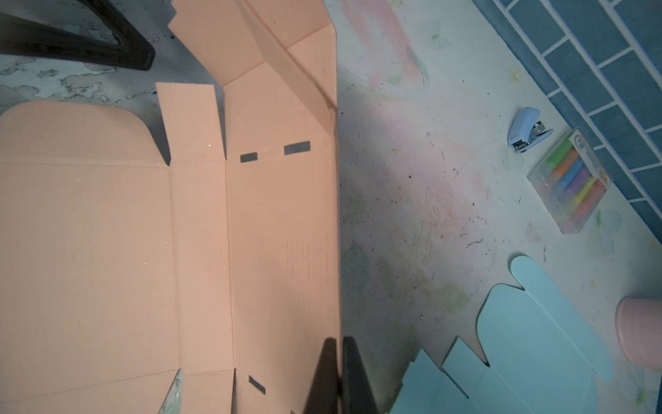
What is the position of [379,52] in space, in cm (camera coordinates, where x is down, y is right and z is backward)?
(-19.2, 5.3, -29.3)

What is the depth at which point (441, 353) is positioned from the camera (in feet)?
0.810

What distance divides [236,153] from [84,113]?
0.346 feet

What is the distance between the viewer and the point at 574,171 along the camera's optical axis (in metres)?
0.349

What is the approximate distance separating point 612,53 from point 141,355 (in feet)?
2.106

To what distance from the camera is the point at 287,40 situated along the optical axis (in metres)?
0.108

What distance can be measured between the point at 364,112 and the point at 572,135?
0.346 metres

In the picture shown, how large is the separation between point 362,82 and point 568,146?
0.332 m

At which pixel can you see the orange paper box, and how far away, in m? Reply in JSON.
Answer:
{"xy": [107, 233], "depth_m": 0.153}

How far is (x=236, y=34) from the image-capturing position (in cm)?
12.5

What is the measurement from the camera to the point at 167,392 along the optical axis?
162 mm

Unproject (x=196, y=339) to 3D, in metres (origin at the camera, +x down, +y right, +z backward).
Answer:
(0.083, -0.101, -0.167)

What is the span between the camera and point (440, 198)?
11.14 inches

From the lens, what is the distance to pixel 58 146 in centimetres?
14.7

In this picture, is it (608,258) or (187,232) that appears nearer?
(187,232)

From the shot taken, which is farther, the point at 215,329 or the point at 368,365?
the point at 368,365

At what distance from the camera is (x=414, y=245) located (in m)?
0.260

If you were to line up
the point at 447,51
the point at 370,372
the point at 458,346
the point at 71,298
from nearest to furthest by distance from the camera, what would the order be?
the point at 71,298
the point at 370,372
the point at 458,346
the point at 447,51
